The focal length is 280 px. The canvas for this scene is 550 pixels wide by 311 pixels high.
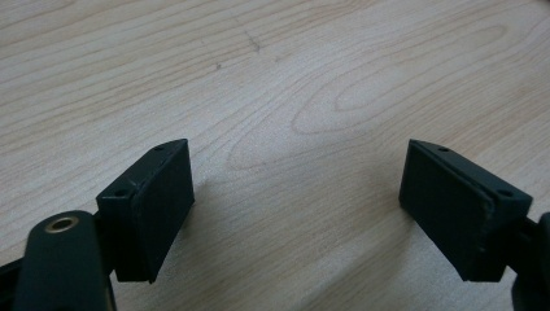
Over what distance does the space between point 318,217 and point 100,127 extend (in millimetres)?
94

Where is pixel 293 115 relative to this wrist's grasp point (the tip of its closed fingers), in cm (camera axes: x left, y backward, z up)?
(0.2, -0.5, 2.3)

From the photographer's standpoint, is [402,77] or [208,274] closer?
[208,274]

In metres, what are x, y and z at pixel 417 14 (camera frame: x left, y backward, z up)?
(-0.075, -0.146, 0.073)

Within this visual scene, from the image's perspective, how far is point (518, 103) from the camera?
0.396 ft

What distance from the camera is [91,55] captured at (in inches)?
5.19

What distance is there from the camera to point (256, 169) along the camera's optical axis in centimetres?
10.7

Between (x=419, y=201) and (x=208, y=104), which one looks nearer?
(x=419, y=201)

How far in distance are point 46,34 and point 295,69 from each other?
0.124m

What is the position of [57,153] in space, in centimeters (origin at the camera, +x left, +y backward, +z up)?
(8.5, -10.9, 0.1)

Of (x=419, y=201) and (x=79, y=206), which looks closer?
(x=419, y=201)

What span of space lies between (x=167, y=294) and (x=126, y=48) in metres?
0.112

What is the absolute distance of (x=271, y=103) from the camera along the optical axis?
0.121 m

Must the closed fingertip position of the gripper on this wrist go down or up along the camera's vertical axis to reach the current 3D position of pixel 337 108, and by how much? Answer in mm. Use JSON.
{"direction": "up", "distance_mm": 27}

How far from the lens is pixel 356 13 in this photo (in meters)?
0.146

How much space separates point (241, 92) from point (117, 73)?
58 mm

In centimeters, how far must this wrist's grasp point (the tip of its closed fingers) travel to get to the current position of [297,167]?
0.6

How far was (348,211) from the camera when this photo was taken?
0.327 feet

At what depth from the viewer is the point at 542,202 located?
10.1 centimetres

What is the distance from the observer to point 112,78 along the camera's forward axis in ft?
0.412

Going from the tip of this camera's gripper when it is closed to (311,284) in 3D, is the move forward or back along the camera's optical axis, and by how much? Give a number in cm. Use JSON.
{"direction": "back", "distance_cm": 2.4}

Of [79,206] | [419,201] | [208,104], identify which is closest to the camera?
[419,201]

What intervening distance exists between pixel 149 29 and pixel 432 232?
0.150 meters

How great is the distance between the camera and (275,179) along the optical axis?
0.345 feet

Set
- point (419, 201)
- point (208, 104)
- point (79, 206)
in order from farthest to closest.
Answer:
point (208, 104) → point (79, 206) → point (419, 201)

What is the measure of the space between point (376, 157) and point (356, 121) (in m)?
0.018

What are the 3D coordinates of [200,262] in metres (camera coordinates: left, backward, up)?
(0.024, -0.092, -0.035)
